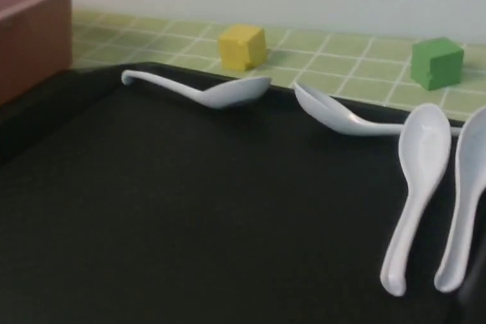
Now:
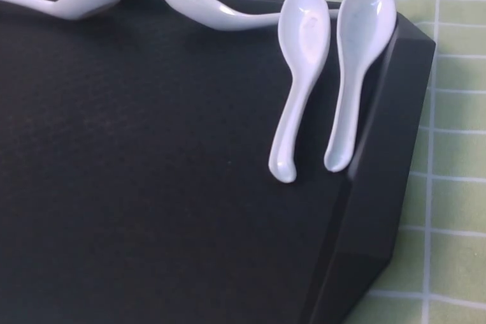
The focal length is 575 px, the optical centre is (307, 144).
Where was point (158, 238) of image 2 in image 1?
out of view
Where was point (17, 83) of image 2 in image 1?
[162, 162]
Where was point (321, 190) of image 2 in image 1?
[429, 308]
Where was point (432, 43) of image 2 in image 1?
out of view
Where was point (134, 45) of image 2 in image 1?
[265, 139]
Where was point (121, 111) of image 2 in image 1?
[249, 200]
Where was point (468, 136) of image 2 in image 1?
out of view
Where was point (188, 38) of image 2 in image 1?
[314, 138]
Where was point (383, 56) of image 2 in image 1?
out of view
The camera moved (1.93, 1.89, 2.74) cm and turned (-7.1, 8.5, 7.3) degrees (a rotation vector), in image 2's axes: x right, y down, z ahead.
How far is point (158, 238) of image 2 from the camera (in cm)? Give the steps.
In image 1: out of view, so can't triangulate
Estimated depth ≈ 28.1 cm
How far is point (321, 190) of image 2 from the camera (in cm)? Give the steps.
In image 1: (429, 308)
Lens distortion: small
With the camera's turn undone = (429, 308) rotated by (7.1, -8.5, -7.3) degrees = (355, 220)
Shift in x = 355 - 321 = 34 px
Pixels from centre = 355 - 307 = 48 px
Depth = (focal length * move right - pixels from centre * move ahead) / shift = (575 * 1.93 - 48 * 2.74) / 34 = (1109.75 - 131.52) / 34 = 978.23 / 34 = 28.8 cm
